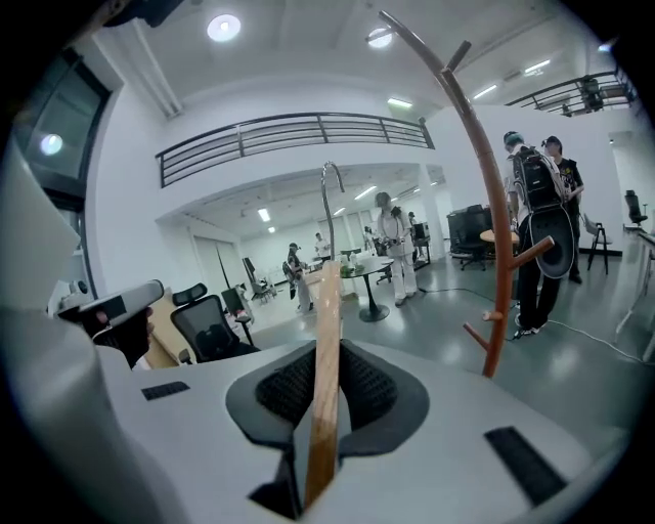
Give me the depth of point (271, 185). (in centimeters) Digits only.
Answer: 271.5
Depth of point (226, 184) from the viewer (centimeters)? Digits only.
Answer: 206.7
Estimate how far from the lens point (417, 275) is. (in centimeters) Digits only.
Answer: 314.3
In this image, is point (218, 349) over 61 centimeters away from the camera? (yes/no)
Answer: Yes.
